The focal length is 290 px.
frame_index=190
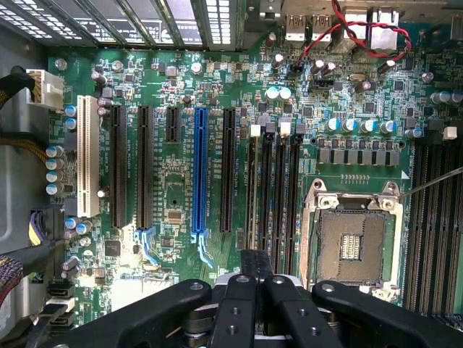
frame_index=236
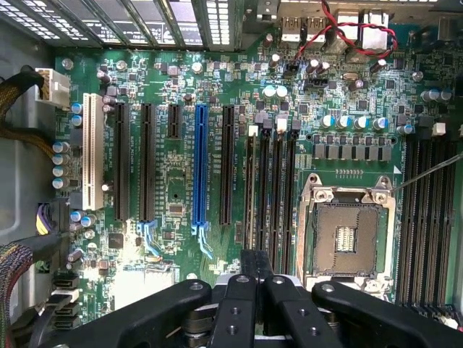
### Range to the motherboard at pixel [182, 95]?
0.217 meters.

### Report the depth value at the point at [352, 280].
0.224 meters.

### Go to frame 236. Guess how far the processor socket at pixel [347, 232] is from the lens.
0.223 meters.

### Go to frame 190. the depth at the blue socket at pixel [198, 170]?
0.207 meters.

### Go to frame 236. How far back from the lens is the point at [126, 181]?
0.216 meters.

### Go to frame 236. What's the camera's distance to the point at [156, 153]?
0.220 meters.

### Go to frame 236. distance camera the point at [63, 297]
0.214 meters.

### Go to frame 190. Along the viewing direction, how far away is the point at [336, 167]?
0.212 meters.

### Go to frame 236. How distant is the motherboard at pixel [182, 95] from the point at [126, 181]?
0.078 meters.

